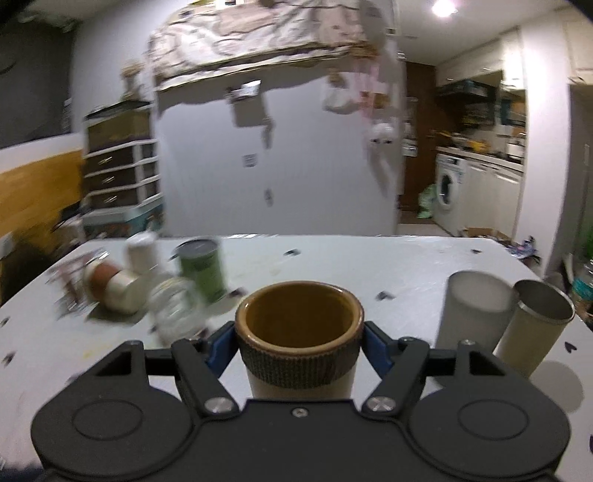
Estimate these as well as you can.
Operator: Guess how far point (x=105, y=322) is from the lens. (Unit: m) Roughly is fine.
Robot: approx. 0.35 metres
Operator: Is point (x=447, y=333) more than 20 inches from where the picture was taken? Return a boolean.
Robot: false
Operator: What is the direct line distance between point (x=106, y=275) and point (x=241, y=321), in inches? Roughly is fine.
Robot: approx. 14 inches
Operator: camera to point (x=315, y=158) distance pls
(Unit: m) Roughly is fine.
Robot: approx. 1.13 metres
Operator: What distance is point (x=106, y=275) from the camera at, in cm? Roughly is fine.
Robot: approx. 35 centimetres
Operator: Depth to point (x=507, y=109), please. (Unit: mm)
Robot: approx. 1815 millimetres
